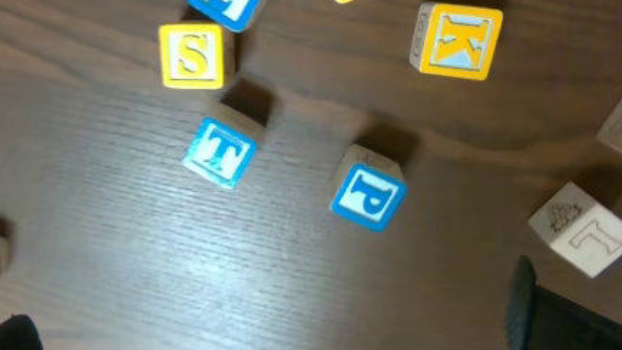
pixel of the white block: [581, 228]
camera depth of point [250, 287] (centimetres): 30.1
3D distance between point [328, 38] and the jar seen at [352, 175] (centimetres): Not in the image
